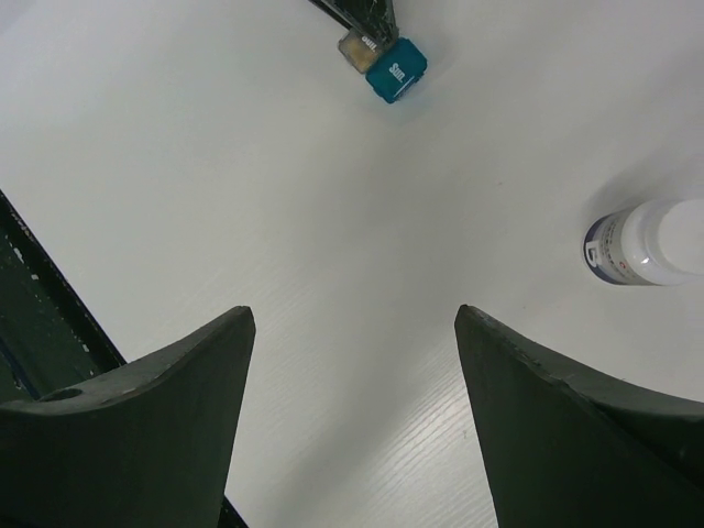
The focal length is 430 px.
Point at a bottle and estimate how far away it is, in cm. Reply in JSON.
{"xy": [649, 242], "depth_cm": 22.6}
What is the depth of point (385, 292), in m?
0.323
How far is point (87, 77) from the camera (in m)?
0.364
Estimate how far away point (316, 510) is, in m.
0.323
